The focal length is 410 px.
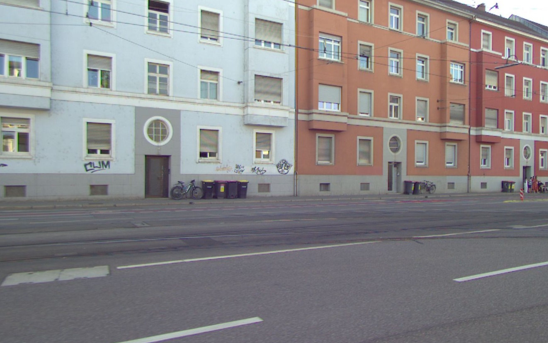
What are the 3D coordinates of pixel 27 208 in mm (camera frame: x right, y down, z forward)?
(-10387, 1509, 17621)

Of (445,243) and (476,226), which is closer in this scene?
(445,243)

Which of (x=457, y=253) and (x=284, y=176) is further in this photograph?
(x=284, y=176)

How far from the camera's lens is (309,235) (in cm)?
916

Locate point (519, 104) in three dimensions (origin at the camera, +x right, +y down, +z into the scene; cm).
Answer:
(2441, -645, 3978)

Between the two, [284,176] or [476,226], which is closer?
[476,226]

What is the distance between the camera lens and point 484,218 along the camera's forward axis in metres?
12.7

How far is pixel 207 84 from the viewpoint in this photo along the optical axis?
81.1 ft

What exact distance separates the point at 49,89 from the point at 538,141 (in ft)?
144

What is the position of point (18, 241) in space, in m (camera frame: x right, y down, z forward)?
(-5.04, 1.33, 8.25)

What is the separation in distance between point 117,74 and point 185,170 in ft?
20.1

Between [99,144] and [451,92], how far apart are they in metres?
27.5

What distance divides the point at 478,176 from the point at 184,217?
32.2 m

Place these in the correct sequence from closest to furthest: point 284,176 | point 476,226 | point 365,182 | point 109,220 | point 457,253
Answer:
point 457,253 → point 476,226 → point 109,220 → point 284,176 → point 365,182

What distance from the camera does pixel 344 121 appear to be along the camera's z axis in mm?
28805

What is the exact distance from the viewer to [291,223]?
36.9ft

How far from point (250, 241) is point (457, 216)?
824 cm

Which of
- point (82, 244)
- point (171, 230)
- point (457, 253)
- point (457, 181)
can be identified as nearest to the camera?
point (457, 253)

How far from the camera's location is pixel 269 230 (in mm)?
10000

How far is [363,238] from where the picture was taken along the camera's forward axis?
870cm

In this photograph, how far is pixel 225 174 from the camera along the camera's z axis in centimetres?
2499

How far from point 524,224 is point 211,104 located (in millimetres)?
17847

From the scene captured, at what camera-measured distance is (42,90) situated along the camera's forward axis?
1988 cm
